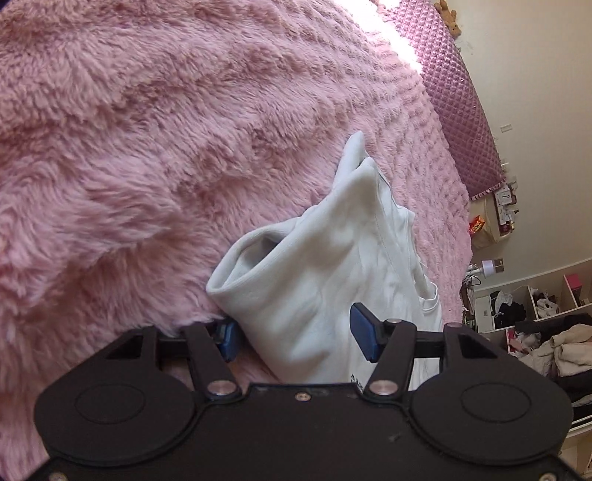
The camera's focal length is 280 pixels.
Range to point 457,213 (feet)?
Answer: 4.5
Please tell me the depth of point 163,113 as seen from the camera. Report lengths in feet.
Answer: 0.4
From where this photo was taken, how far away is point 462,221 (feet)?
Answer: 4.6
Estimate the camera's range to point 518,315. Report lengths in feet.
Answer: 6.6
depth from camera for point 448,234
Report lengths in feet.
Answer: 4.1
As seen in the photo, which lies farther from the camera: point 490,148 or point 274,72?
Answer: point 490,148
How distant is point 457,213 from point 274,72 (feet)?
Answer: 4.9
